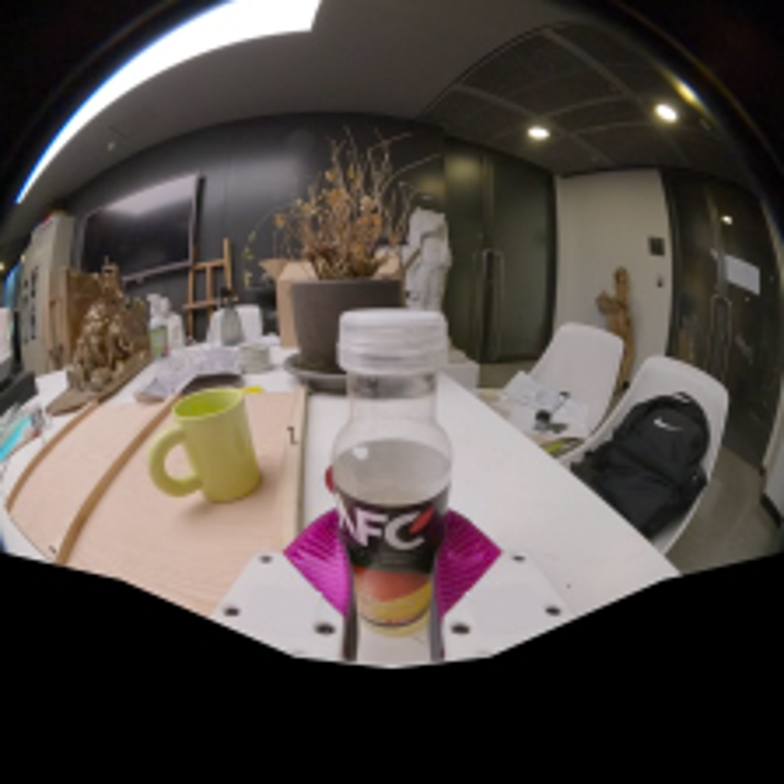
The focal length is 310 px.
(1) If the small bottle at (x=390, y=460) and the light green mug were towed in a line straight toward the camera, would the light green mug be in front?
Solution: No
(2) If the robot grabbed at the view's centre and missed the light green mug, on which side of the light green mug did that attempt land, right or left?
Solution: Right
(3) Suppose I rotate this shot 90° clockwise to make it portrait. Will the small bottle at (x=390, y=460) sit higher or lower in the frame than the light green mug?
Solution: Lower
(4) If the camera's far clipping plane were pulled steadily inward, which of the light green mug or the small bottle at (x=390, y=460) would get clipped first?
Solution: The light green mug
